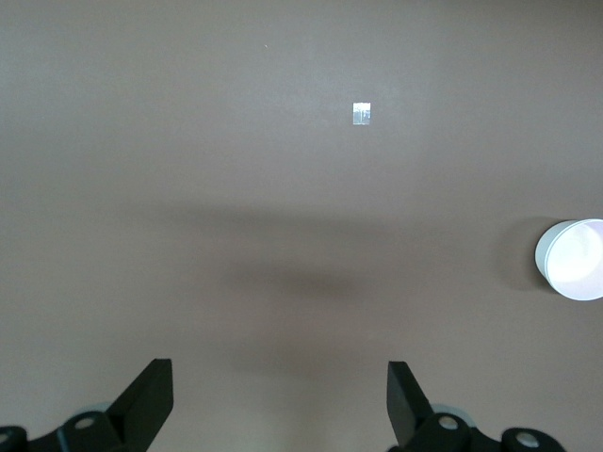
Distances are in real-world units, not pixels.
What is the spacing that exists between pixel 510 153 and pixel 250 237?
1.314 feet

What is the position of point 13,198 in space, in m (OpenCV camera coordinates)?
(-0.447, -0.049, 0.556)

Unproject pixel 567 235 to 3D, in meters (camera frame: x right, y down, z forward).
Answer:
(0.383, 0.008, 0.527)

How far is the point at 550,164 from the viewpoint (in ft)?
1.719

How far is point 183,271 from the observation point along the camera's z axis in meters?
0.579

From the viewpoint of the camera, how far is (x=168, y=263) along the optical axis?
0.576 m

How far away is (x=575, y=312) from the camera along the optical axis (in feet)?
1.886

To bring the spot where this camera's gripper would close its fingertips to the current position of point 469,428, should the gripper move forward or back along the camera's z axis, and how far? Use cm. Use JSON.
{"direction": "back", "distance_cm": 6.2}

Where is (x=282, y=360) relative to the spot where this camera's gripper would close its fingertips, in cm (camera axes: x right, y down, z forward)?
(-2.7, 15.6, 44.6)

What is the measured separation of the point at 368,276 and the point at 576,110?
37.3 cm

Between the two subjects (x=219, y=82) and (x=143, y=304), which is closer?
(x=219, y=82)

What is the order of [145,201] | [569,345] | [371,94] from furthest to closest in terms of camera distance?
[569,345] → [145,201] → [371,94]

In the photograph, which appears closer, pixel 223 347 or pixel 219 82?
pixel 219 82

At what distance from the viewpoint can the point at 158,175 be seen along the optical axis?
0.543 m

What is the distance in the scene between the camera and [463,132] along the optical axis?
51.7cm

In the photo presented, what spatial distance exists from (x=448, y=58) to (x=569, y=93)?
17.7 cm

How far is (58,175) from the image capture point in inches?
21.50

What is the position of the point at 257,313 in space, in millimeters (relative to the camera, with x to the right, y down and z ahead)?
(-76, 134, 591)

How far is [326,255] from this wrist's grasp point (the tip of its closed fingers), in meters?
0.405

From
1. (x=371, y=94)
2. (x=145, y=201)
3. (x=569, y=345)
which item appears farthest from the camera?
(x=569, y=345)

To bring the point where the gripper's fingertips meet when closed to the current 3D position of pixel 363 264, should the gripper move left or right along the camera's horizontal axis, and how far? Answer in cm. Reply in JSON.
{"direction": "right", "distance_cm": 10.2}

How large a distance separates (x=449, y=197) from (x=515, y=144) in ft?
0.381

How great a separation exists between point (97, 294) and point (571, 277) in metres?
0.740

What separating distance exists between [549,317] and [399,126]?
1.283ft

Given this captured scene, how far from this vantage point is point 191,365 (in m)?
0.618

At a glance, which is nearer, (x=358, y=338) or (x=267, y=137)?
(x=267, y=137)

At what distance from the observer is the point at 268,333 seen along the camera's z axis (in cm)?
59.9
